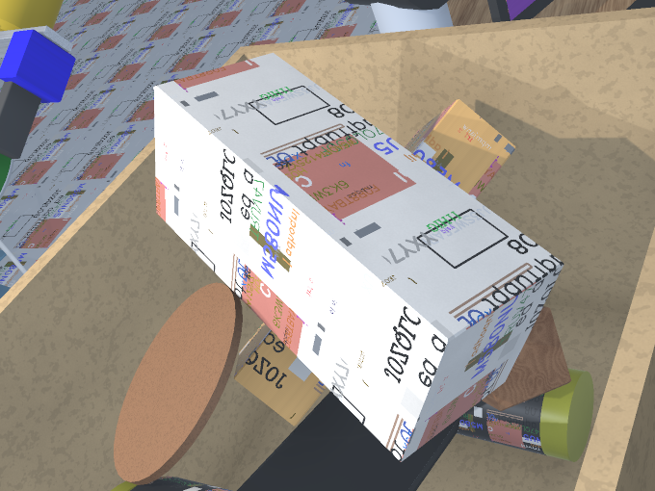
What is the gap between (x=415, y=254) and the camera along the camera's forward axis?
0.270 m

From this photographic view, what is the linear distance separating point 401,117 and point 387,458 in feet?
0.678

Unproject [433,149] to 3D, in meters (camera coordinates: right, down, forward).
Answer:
(0.051, -0.046, 0.353)

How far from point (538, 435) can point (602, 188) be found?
0.483 ft

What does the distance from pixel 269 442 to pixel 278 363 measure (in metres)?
0.198

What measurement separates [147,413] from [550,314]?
21.0 centimetres

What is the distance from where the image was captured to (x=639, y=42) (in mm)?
357

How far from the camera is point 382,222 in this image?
11.03 inches

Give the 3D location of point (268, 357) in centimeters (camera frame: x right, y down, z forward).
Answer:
(-2.8, 5.3, 34.5)

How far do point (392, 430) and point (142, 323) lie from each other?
0.662ft

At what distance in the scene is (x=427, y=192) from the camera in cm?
29.9

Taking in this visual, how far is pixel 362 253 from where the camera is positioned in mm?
266

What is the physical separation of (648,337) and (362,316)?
98mm

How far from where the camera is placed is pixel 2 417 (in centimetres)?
36.4

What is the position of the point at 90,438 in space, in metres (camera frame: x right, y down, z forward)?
(-0.132, 0.108, 0.409)

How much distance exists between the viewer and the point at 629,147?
402 mm

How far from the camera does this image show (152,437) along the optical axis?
331 millimetres

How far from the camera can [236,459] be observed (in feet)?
1.690
